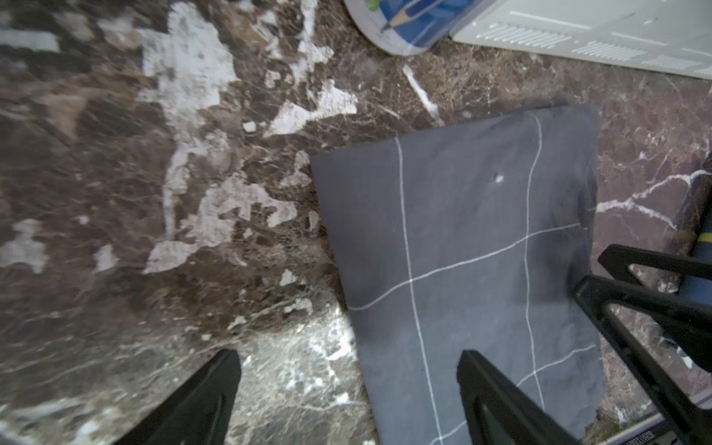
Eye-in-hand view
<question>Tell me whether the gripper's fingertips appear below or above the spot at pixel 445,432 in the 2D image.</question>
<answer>Above</answer>
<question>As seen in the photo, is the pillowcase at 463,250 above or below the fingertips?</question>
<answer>Above</answer>
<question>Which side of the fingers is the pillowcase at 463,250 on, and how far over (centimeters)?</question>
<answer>Right by 6 centimeters</answer>
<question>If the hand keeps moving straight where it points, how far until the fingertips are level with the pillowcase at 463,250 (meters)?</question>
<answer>Approximately 0.06 meters</answer>
